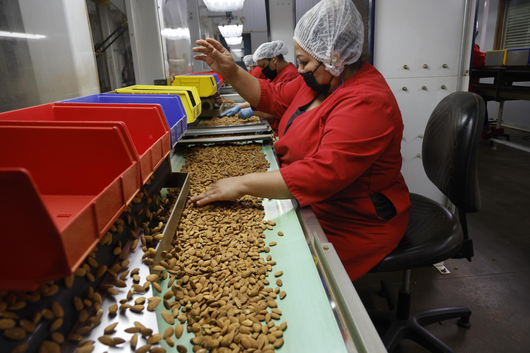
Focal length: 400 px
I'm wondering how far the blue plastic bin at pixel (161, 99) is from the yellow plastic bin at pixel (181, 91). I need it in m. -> 0.19 m.
